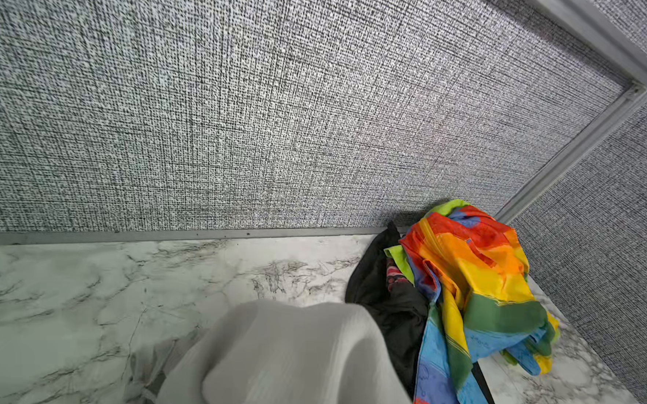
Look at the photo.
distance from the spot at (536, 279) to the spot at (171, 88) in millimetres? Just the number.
1012
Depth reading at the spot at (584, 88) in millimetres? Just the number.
542
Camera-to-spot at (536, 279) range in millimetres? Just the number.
735
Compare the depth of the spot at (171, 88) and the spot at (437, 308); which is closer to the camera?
spot at (171, 88)
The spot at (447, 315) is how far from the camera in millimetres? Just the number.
398
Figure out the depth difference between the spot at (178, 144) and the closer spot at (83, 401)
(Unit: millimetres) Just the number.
128
